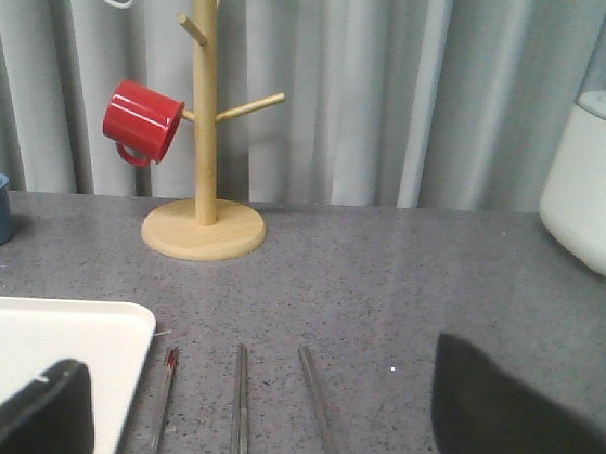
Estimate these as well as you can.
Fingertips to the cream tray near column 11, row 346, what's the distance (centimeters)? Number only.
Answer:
38.9
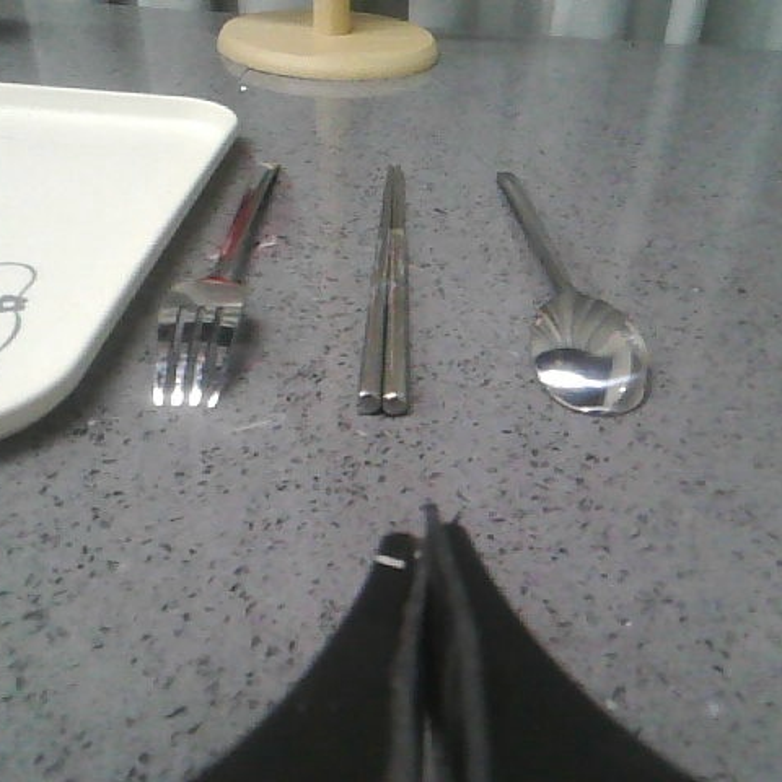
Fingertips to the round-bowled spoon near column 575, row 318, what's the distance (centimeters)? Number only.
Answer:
16.1
